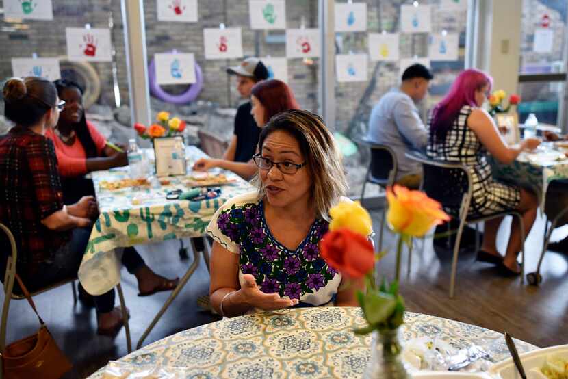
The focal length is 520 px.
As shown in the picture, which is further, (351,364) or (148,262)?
(148,262)

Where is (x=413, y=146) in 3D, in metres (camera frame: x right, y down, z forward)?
(0.99, -0.33, 3.97)

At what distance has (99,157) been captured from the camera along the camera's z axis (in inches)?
132

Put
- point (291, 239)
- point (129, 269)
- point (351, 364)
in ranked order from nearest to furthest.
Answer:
point (351, 364)
point (291, 239)
point (129, 269)

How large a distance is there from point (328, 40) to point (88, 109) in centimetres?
215

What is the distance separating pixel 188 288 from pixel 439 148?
1.84 metres

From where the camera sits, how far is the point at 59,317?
114 inches

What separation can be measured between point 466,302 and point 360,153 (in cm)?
243

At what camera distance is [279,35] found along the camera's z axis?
4.61 metres

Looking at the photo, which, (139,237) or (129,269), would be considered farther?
(129,269)

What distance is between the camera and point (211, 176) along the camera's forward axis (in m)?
2.79

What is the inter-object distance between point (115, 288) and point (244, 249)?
1945mm

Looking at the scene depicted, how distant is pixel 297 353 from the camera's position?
115cm

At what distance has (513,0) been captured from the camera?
16.4ft

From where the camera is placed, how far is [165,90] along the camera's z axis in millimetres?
4410

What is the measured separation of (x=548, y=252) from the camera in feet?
12.4

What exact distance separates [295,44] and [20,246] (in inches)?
123

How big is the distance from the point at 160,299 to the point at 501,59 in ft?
13.1

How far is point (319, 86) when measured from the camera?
190 inches

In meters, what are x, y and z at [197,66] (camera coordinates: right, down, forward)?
(-0.74, -1.05, 4.45)

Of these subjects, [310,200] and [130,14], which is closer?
[310,200]

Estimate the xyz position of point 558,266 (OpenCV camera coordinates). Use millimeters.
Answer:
(1860, 523, 3529)

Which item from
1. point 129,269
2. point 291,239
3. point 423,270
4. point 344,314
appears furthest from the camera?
point 423,270
